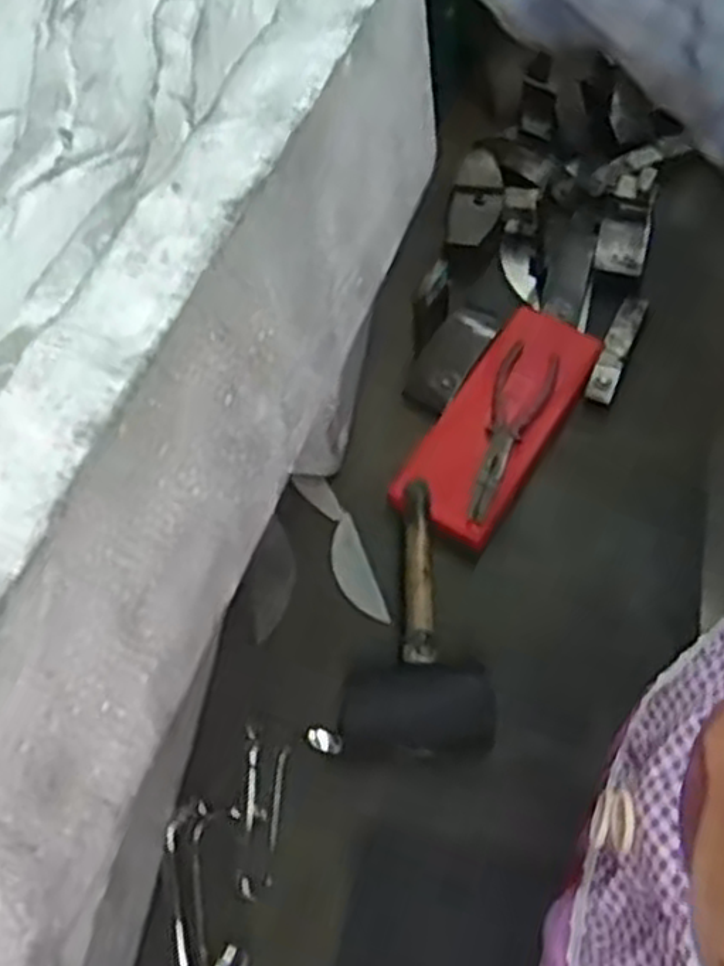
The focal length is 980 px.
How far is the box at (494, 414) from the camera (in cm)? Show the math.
Endpoints: (564, 321), (434, 525)
True size ≈ 22.9 cm
Apparent size = √((564 − 434)² + (525 − 321)²) = 242 px
Distance from the camera = focal length × true size / apparent size = 980 × 22.9 / 242 = 92.7 cm
